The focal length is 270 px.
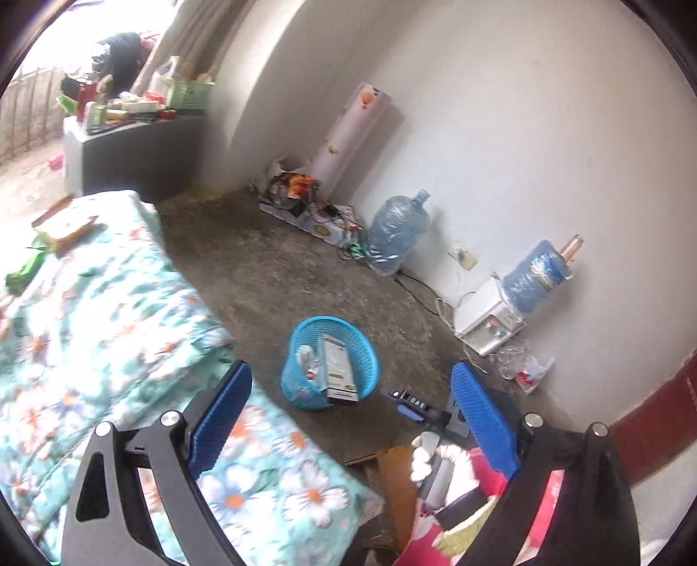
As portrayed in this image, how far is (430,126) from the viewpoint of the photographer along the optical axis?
1172 mm

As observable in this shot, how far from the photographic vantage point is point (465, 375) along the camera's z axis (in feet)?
0.330

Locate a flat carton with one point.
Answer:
(65,227)

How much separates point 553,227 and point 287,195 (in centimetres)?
143.1

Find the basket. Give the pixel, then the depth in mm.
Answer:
(328, 362), 636 mm

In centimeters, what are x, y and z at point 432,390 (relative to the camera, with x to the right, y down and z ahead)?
(37.0, 42.9, 109.1)

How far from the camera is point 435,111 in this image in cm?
111.5

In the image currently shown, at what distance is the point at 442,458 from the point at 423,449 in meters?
0.031

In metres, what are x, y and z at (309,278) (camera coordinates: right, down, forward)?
(-0.167, -0.062, 1.136)

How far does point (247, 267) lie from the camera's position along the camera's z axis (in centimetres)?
99.5

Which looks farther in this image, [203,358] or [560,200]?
[560,200]

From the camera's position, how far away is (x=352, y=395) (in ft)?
1.967

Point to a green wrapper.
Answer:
(26, 267)

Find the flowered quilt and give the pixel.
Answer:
(108,304)

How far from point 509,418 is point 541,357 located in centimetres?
196.8

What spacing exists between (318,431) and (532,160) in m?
1.572

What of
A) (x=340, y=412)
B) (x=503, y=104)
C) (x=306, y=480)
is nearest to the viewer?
(x=306, y=480)

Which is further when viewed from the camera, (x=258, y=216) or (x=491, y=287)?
(x=491, y=287)

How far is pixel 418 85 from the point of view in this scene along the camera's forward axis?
3.489 feet

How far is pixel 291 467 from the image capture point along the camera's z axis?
0.753 ft

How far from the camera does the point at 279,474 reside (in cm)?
21.8
